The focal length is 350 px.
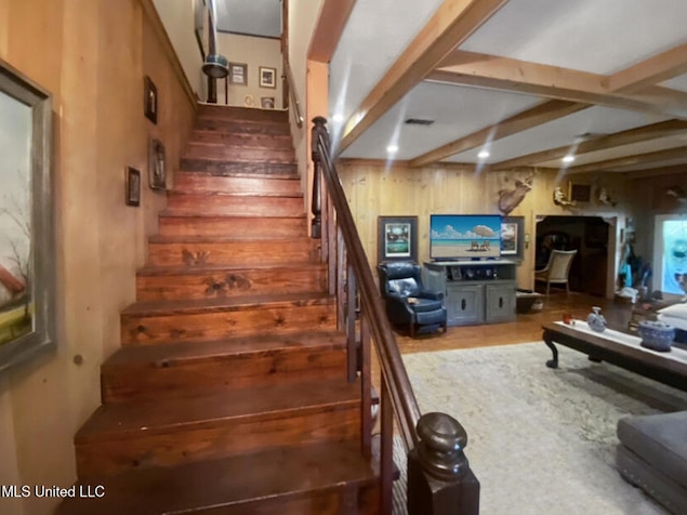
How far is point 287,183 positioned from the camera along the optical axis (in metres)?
2.87

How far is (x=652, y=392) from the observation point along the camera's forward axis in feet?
9.75

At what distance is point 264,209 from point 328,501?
76.7 inches

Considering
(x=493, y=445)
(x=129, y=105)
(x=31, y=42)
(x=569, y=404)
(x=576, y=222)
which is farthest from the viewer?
(x=576, y=222)

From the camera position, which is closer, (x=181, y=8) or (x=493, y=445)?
(x=493, y=445)

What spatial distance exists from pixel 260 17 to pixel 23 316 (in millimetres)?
6023

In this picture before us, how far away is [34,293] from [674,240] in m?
9.40

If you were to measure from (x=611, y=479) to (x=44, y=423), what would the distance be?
2.63 meters

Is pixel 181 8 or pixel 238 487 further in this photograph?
pixel 181 8

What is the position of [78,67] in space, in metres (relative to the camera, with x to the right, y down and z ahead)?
(-0.95, -0.68, 1.25)

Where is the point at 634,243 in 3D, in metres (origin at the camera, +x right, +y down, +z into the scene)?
(6.00, -0.28, 7.22)

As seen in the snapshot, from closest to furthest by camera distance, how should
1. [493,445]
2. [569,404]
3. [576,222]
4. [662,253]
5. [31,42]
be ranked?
[31,42], [493,445], [569,404], [662,253], [576,222]

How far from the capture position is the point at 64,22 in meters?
1.19

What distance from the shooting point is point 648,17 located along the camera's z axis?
1857mm

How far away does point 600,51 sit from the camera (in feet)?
7.26

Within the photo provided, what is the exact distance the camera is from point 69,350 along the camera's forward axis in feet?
3.94

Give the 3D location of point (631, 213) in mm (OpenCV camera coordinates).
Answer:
(5813, -885, 7077)

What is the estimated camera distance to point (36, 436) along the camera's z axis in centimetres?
102

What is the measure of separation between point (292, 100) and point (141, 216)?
1847 millimetres

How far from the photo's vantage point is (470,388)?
304 centimetres

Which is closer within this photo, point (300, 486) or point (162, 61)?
point (300, 486)

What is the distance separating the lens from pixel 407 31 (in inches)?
81.5

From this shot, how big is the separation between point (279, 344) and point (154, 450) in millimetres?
590
